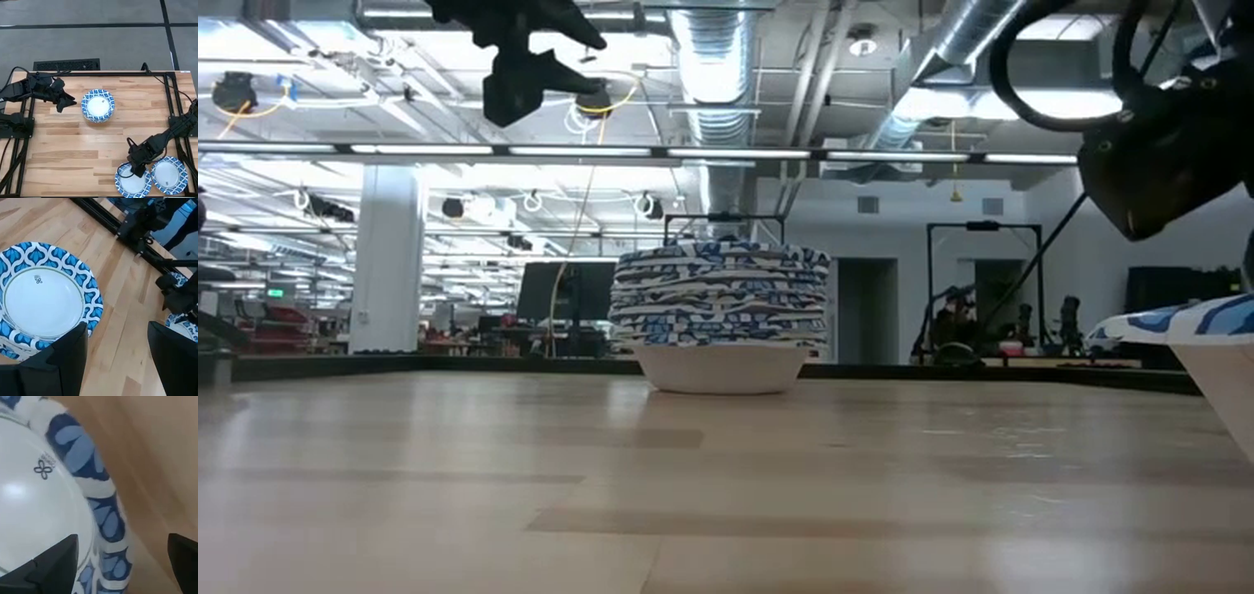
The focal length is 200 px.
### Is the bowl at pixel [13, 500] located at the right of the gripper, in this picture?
No

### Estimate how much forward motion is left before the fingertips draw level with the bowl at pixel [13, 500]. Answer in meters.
0.04m

